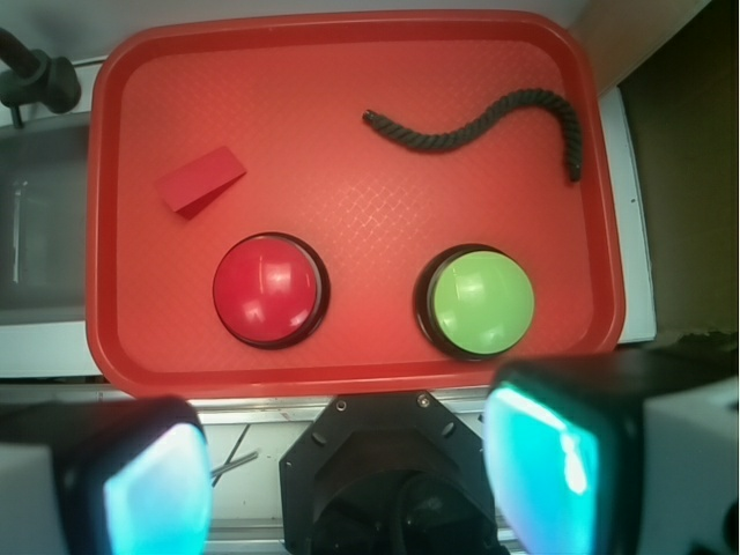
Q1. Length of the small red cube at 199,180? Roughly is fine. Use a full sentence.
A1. The maximum extent of the small red cube at 199,180 is roughly 7 cm.

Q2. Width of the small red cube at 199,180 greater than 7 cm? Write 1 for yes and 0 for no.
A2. 0

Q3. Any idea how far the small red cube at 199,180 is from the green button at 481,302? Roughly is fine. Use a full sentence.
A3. The real-world distance between the small red cube at 199,180 and the green button at 481,302 is approximately 23 cm.

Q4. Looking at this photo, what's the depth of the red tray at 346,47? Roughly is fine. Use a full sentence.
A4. The camera is separated from the red tray at 346,47 by 31 cm.

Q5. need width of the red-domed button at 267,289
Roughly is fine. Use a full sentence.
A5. The real width of the red-domed button at 267,289 is roughly 8 cm.

